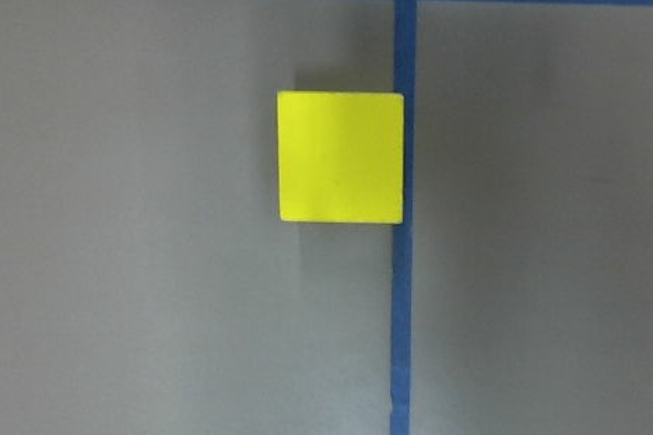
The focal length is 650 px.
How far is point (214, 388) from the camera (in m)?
0.323
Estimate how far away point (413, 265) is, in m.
0.317
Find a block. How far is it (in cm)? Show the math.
Pixel: (340, 139)
Edges: (340, 93), (340, 221)
Apparent size = 221 - 93 = 128 px
Real size: about 5.1 cm
Depth = focal length * real size / apparent size = 650 * 5.1 / 128 = 25.9 cm
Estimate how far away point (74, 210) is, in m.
0.306
